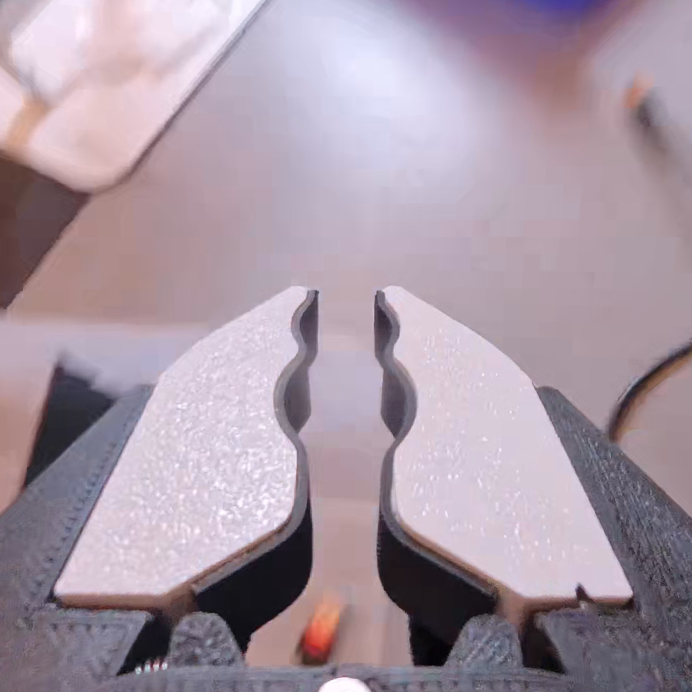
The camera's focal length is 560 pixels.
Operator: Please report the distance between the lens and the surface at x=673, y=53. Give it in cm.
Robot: 31.0 centimeters.
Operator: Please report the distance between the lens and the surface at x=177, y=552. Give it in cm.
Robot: 6.9 centimeters.
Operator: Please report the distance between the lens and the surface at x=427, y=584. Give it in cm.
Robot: 7.1 centimeters.
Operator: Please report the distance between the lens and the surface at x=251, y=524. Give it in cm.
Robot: 7.2 centimeters.
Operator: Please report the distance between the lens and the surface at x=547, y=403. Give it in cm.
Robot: 9.2 centimeters.
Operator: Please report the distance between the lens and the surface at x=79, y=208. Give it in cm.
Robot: 35.7 centimeters.
